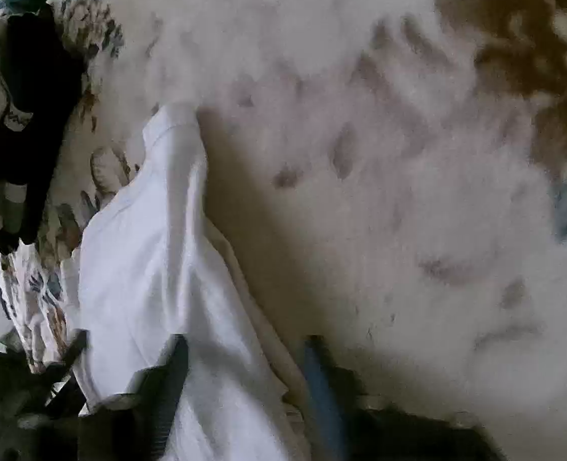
* **the blanket @ [399, 121] camera range:** 11.5 cm.
* **viewer distance to point [295, 74]:** 13.3 cm.
* **lens-to-point [174, 11] distance:** 16.2 cm.
